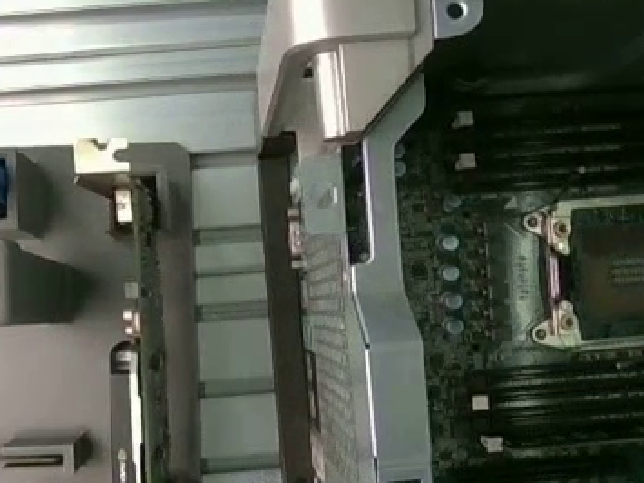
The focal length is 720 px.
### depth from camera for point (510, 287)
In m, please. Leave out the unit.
0.368

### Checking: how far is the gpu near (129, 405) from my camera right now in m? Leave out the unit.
0.279

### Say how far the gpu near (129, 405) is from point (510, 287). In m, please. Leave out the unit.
0.197

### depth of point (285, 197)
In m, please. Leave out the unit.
0.358

